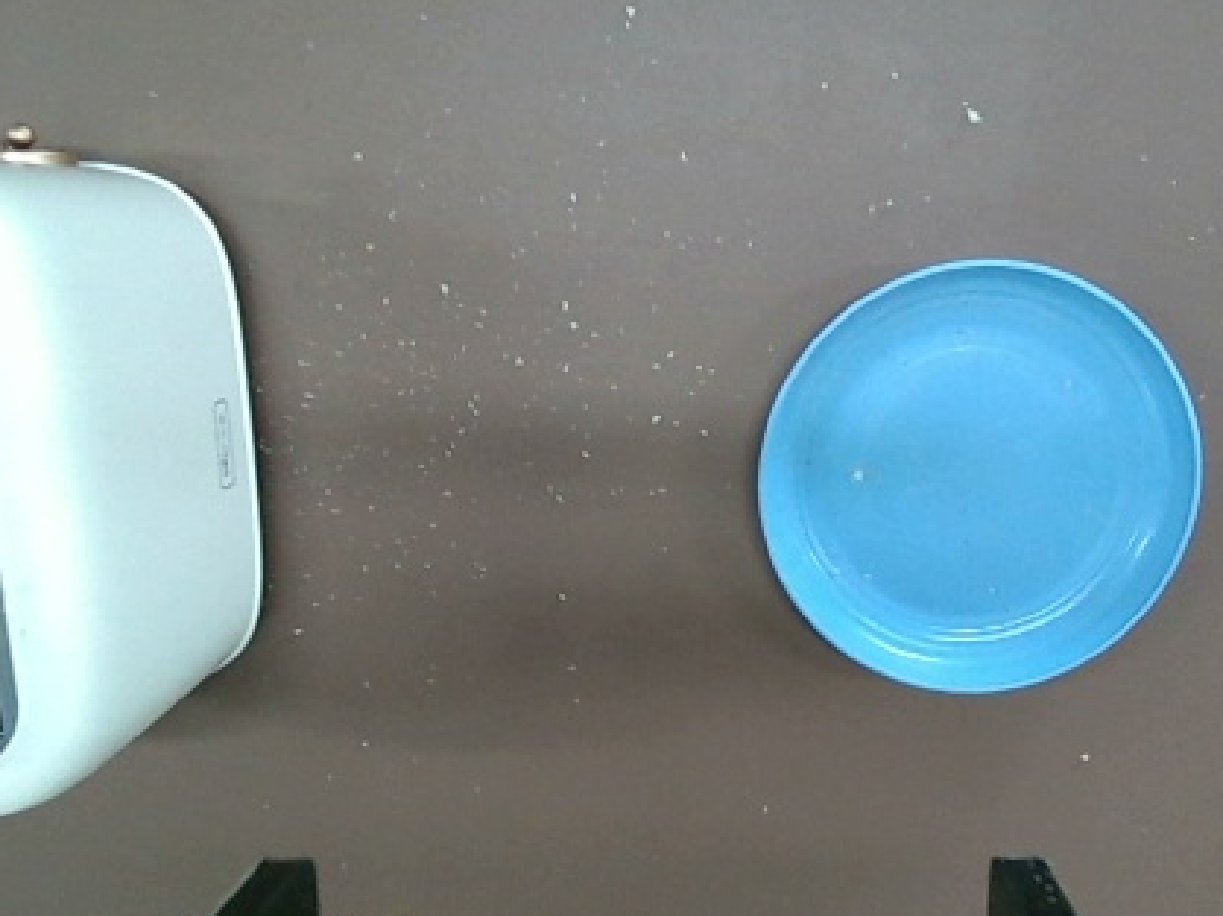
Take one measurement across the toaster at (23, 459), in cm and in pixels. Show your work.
Actual size ~ 25.4 cm
Endpoints: (23, 133), (23, 806)
Apparent size = 806 - 133 = 673 px
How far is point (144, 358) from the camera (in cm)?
40.7
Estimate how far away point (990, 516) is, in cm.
52.4
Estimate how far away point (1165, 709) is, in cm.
55.3
